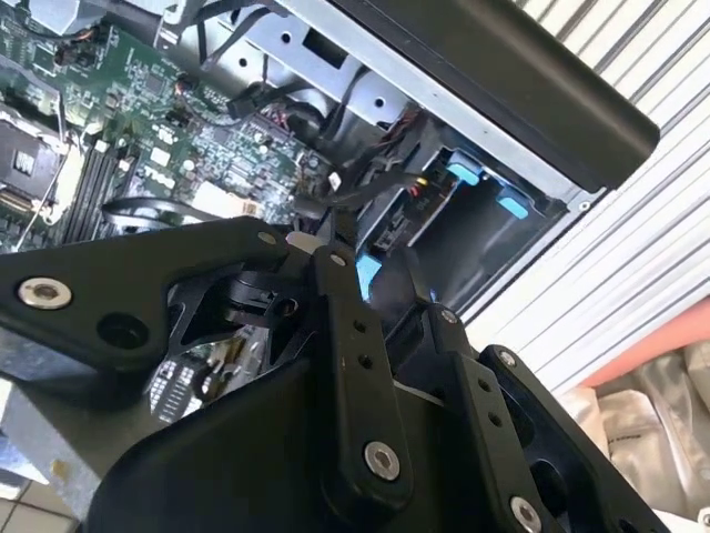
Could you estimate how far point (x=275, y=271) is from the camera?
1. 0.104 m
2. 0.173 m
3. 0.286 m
1
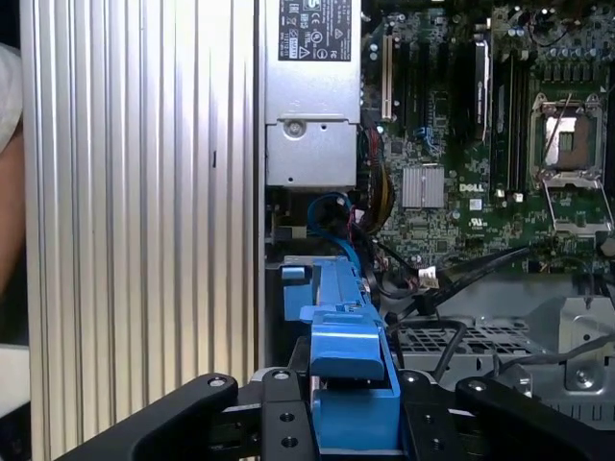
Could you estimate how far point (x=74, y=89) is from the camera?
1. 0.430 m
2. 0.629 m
1
